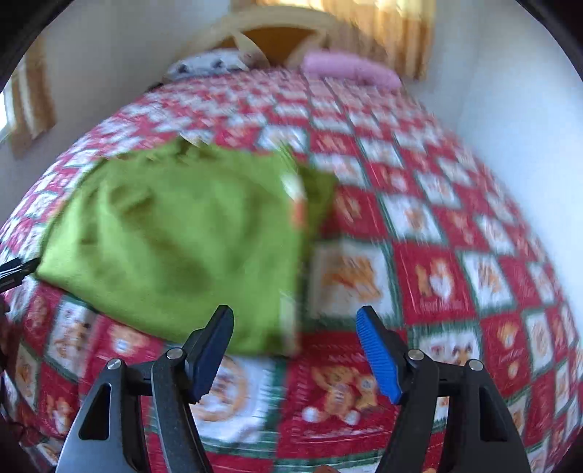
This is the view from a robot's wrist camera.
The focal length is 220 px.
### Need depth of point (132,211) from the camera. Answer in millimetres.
207 mm.

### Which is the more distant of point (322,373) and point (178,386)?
Point (322,373).

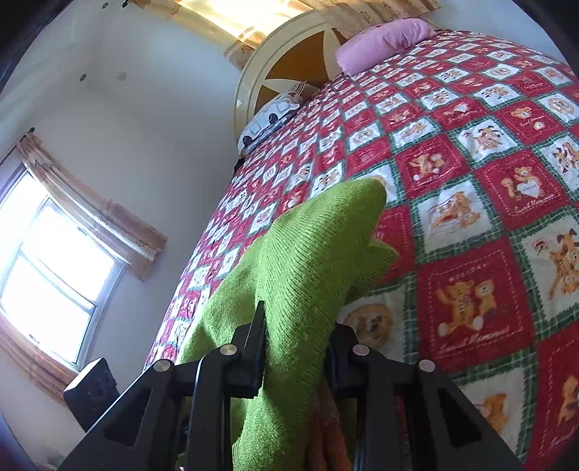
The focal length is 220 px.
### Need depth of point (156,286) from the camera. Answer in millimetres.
1467 mm.

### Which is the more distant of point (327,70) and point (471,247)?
Point (327,70).

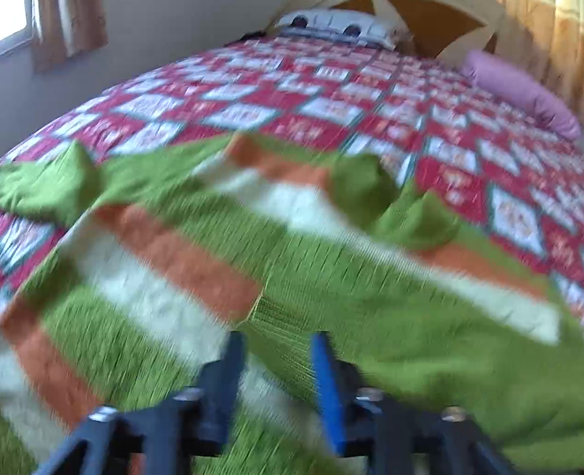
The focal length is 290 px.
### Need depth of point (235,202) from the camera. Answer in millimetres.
229 mm.

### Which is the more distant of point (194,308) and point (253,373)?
Point (194,308).

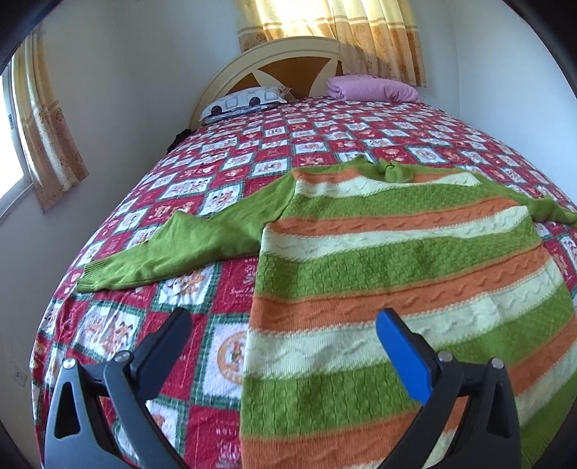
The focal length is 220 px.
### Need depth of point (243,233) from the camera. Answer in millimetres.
286 mm.

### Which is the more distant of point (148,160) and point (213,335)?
Point (148,160).

